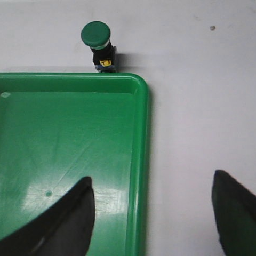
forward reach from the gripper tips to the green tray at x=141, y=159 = 19 cm
